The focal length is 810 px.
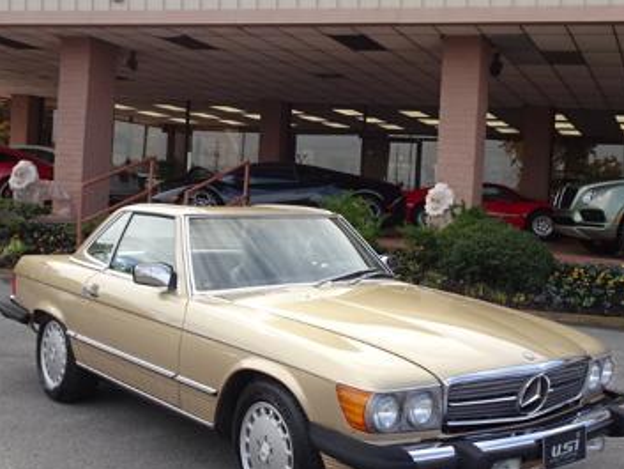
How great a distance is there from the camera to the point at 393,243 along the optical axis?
13.6m

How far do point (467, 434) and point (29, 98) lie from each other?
26.4 metres

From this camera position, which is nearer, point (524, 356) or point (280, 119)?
point (524, 356)

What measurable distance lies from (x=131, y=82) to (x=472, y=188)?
12764 mm

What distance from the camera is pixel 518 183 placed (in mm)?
23337

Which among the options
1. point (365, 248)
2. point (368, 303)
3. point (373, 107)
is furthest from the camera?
point (373, 107)

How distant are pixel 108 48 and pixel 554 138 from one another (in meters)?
12.7

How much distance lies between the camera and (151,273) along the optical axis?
4.57 m

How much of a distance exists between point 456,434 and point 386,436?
1.08 ft

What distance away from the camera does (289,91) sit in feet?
71.9

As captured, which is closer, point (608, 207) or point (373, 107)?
point (608, 207)

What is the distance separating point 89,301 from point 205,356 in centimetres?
152

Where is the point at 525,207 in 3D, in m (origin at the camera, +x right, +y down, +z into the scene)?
(4.60, -0.57, 17.09)

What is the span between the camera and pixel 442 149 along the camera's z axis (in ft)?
42.3

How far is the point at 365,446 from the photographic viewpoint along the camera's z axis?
333cm

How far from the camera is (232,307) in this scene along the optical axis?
14.1 ft

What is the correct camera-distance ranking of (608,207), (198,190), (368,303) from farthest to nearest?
(198,190)
(608,207)
(368,303)

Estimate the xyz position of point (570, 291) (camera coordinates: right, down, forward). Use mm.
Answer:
(3154, 694, 9683)

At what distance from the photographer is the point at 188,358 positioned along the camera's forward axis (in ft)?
14.4

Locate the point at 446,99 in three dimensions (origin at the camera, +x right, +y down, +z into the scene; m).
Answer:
(2.19, -2.19, 13.06)

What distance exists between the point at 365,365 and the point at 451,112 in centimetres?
1008

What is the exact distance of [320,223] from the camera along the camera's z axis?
17.4 feet
